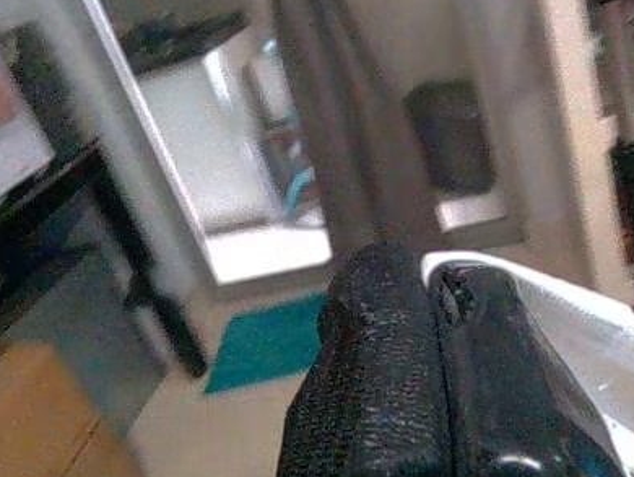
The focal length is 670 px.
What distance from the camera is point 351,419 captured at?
61 mm

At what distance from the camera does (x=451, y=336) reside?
7.0 cm

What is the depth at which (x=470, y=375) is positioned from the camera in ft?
0.210

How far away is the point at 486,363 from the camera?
0.214ft

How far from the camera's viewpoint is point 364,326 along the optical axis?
0.071 m

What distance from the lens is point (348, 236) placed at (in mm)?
1576

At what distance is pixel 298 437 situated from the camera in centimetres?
6.5

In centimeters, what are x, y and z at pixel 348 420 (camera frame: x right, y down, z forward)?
(0.3, 1.7, 6.2)

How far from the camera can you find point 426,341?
69 millimetres

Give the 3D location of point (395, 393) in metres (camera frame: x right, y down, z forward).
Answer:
(0.008, 0.015, 0.063)

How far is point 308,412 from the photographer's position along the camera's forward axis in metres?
0.067
